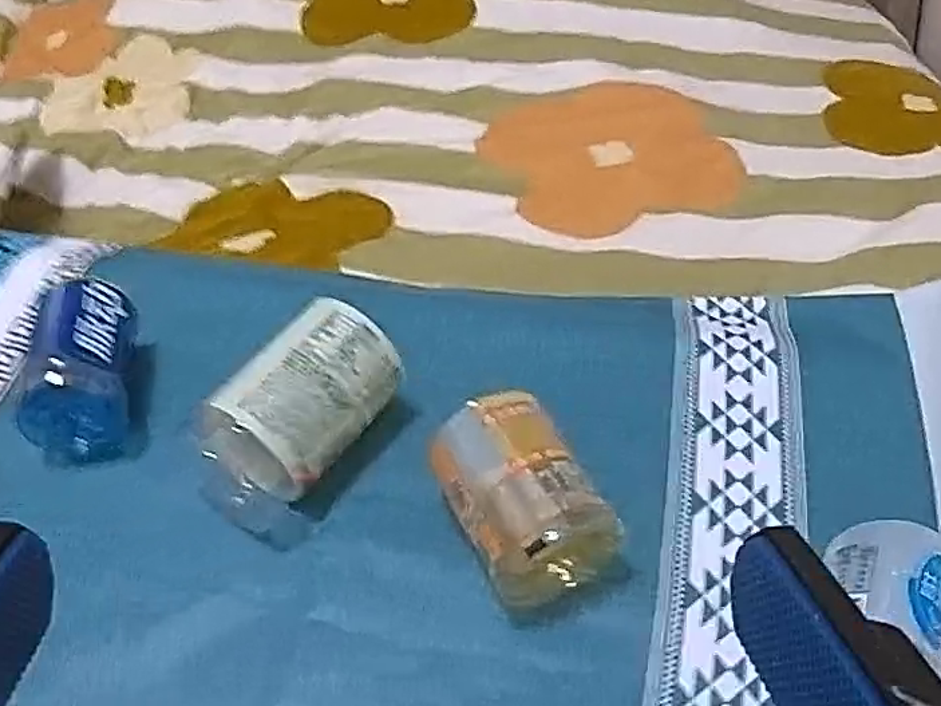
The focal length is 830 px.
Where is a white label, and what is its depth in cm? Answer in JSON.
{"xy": [325, 378], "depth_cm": 38.3}
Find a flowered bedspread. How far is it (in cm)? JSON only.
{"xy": [570, 123], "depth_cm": 91.5}
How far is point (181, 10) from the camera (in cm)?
123.8
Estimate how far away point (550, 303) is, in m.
0.484
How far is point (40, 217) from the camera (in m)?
0.939
